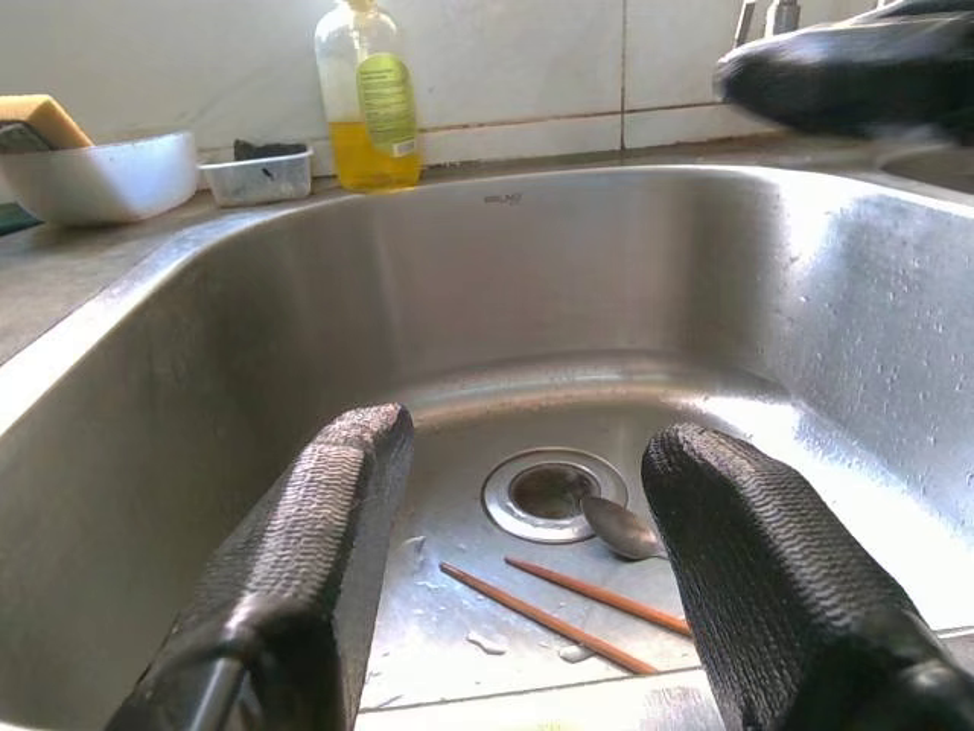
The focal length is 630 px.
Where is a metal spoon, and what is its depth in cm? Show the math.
Position in the image: (627, 533)
Edges: (610, 547), (632, 512)
Span in pixels = sqrt((632 - 610)^2 + (547 - 512)^2) = 41 px
Real span ≈ 2.7 cm
Distance from the camera = focal length * real span / span in pixels = 630 * 2.7 / 41 = 41.5 cm
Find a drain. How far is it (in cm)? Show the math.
Position in the image: (536, 488)
Edges: (483, 495), (626, 495)
Span in pixels = 626 - 483 = 143 px
Real span ≈ 10.2 cm
Distance from the camera = focal length * real span / span in pixels = 630 * 10.2 / 143 = 44.9 cm
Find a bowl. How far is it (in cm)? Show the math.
Position in the image: (124, 181)
Edges: (96, 147), (106, 223)
Span in pixels = sqrt((106 - 96)^2 + (223 - 147)^2) = 77 px
Real span ≈ 5.0 cm
Distance from the camera = focal length * real span / span in pixels = 630 * 5.0 / 77 = 40.9 cm
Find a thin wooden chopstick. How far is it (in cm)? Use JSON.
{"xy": [489, 590], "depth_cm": 37.7}
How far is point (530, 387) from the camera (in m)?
0.541
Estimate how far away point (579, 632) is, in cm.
34.5
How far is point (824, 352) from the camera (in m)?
0.428
